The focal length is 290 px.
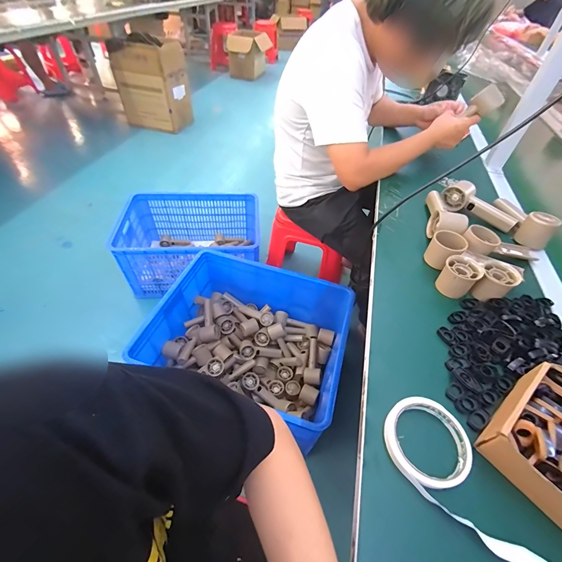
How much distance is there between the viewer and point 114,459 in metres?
0.139

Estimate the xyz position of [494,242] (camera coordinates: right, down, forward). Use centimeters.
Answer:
(39.0, -7.0, 53.0)

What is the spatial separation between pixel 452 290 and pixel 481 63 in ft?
5.622

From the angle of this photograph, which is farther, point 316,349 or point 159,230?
point 159,230

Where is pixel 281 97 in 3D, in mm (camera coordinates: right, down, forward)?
(1, -489, 774)

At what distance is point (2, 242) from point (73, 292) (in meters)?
0.401

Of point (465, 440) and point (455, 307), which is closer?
point (465, 440)

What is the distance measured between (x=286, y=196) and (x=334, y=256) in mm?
310

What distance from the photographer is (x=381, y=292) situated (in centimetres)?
49.5

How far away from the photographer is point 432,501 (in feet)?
0.997

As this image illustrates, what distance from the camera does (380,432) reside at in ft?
1.154

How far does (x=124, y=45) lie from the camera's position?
1.843m

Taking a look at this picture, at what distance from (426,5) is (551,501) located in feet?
2.579

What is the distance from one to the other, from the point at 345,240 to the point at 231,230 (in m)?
0.739

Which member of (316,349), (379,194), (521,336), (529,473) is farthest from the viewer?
(316,349)

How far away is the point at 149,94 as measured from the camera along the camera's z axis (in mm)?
2039

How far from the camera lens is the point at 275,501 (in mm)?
244

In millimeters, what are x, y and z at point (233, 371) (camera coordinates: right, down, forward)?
(-166, 314, 1009)

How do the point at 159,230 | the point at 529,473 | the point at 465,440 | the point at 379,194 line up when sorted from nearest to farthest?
1. the point at 529,473
2. the point at 465,440
3. the point at 379,194
4. the point at 159,230

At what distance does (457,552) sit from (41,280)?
1941 mm

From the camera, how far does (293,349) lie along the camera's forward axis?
107.4 centimetres

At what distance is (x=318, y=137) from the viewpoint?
0.754 m

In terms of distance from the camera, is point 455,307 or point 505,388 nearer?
point 505,388
